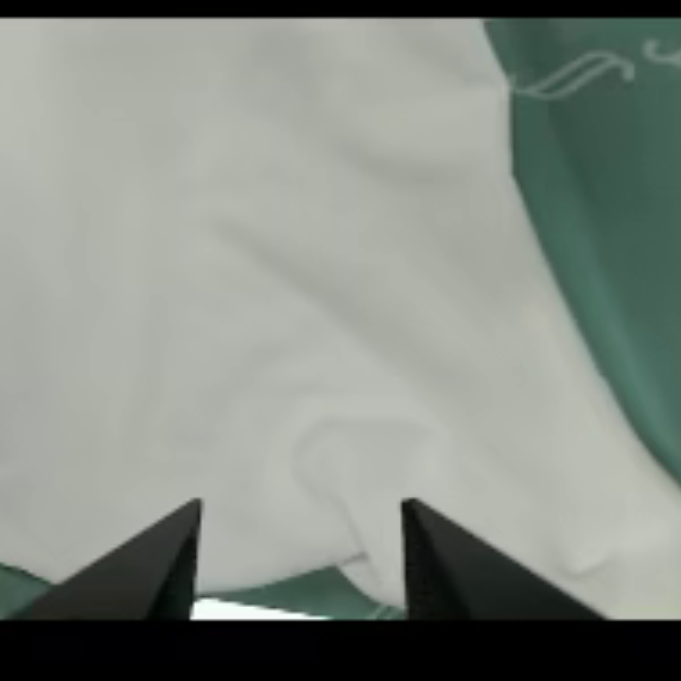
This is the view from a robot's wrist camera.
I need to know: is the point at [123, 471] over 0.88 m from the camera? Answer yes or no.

No

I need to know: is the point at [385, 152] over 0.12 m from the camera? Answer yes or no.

Yes

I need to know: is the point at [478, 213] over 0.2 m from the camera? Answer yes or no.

Yes

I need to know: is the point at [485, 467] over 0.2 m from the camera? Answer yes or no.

Yes

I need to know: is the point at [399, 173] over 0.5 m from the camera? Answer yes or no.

No

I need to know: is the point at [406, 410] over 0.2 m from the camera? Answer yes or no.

Yes

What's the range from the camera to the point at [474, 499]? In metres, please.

I'd estimate 0.273 m.

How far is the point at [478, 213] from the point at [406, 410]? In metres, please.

They're about 0.071 m apart.

